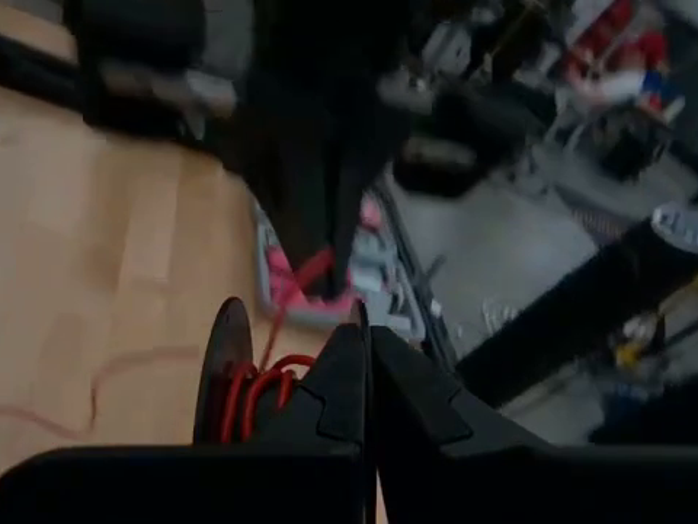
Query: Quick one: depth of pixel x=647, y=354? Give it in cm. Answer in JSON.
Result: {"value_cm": 238.9}
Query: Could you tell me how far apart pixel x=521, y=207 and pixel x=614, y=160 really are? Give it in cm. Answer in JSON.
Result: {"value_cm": 208.6}
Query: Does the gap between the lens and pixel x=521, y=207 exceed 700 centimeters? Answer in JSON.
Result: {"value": false}
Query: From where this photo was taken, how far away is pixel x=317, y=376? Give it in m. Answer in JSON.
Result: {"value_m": 0.076}
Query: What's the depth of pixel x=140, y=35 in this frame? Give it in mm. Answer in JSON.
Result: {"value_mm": 158}
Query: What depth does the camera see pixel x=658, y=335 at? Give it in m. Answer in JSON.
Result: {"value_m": 2.382}
